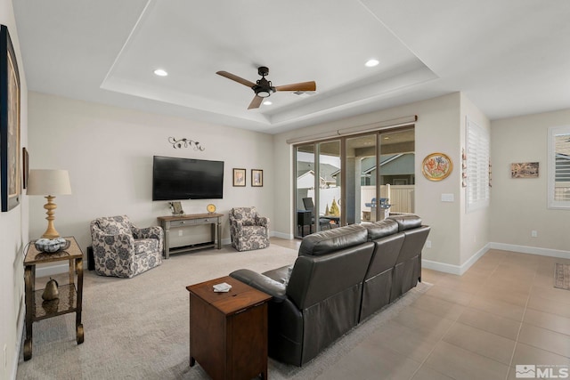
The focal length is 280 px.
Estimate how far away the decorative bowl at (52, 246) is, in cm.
235.0
